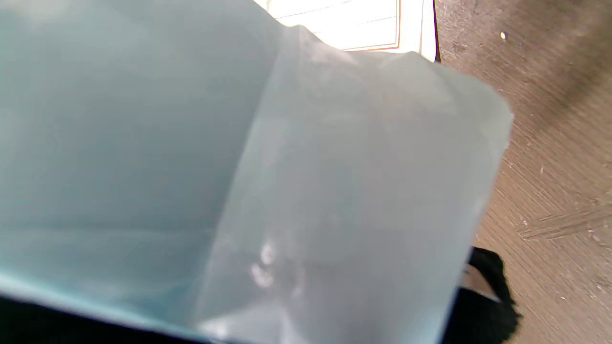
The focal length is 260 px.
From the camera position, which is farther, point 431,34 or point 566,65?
point 431,34

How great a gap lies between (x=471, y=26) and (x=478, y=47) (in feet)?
0.04

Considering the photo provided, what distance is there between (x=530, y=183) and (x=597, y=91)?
5.3 cm

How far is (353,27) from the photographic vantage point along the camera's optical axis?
0.20 m

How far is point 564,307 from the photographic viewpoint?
0.15 meters

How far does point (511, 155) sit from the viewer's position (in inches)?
5.79

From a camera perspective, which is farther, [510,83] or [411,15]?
[411,15]

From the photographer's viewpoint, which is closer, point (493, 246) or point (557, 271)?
point (557, 271)

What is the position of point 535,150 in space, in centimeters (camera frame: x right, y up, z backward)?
(12.5, 1.7, -13.7)

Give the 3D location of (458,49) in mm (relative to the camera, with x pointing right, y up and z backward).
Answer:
(91, 76, -149)

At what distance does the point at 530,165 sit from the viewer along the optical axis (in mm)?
141

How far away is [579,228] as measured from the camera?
0.13 metres

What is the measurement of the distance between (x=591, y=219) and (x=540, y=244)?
30 millimetres

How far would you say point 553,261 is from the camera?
15.0 cm

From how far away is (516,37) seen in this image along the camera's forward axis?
125 mm

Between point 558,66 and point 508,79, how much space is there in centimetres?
2.0

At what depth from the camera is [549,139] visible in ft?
0.43
